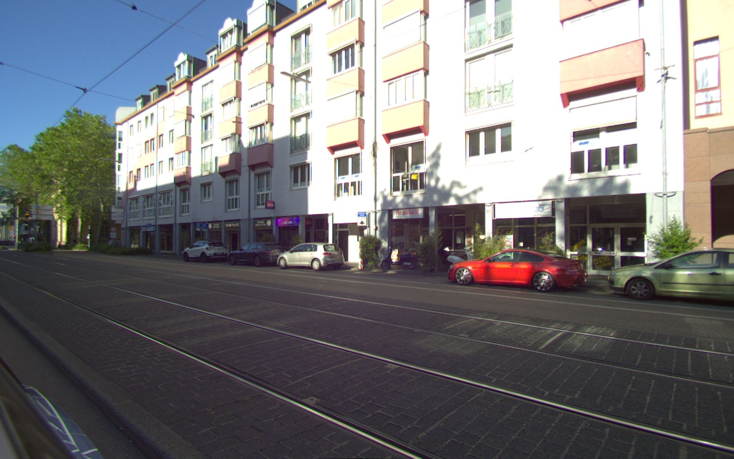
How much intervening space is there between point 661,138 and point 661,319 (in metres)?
6.59

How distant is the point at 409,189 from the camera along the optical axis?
20481 millimetres

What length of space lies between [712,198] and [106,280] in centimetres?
2418

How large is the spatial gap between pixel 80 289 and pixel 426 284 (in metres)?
14.0

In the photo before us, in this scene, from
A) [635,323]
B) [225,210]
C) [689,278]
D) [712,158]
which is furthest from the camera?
[225,210]

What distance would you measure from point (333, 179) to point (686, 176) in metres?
15.9

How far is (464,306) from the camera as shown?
10986mm

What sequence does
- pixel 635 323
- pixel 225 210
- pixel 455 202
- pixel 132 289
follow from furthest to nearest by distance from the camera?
1. pixel 225 210
2. pixel 455 202
3. pixel 132 289
4. pixel 635 323

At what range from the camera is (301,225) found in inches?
961

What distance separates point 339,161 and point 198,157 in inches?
705

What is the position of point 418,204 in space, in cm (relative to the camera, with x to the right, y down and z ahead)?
(277, -111, 1865)

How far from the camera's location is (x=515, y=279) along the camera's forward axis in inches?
507

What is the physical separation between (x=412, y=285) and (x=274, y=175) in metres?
13.6

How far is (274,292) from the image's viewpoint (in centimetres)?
1440

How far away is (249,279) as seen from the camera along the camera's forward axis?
854 inches

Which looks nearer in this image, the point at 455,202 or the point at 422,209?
the point at 455,202

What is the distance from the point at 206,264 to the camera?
2753 cm

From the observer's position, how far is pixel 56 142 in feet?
157

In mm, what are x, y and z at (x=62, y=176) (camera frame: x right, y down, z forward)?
(-36432, -6168, 46541)

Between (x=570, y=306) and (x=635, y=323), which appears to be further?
(x=570, y=306)

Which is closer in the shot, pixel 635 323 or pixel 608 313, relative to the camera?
pixel 635 323

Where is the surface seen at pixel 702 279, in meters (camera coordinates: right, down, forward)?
(8.80, 1.27, 9.84)

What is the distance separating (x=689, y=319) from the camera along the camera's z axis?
30.5 feet
